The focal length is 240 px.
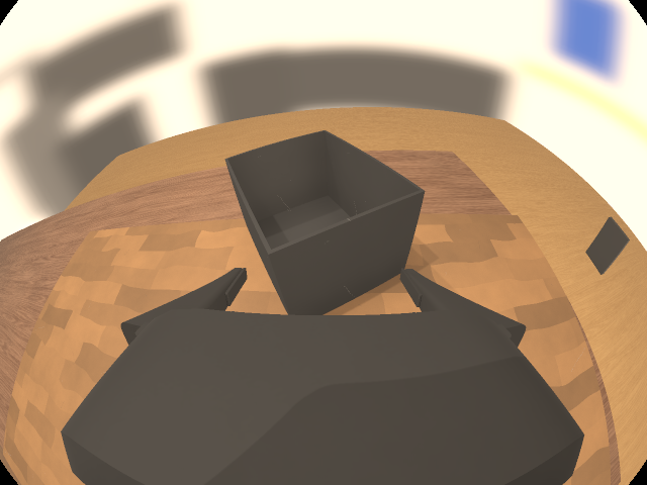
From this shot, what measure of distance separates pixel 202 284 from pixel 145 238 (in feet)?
0.464

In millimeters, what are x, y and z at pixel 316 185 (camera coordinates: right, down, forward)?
(-7, -65, 271)

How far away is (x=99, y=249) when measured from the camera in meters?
0.256

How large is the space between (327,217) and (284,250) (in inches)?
5.73

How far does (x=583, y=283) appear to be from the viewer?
1.083 m

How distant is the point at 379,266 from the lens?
0.579 ft

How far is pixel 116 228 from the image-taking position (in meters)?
0.287

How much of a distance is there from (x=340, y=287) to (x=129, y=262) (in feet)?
0.855

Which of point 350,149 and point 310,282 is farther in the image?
point 350,149

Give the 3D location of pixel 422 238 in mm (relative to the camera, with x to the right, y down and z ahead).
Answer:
(100, -4, 232)

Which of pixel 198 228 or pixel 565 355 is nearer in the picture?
pixel 565 355

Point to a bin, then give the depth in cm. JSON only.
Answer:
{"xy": [316, 199], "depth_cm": 28.4}

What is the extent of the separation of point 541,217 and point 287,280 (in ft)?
8.414

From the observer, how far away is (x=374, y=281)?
18.8 cm

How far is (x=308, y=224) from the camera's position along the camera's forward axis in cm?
25.2

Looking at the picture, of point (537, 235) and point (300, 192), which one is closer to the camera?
point (300, 192)

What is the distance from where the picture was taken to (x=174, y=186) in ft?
1.169

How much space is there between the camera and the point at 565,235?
1440 millimetres
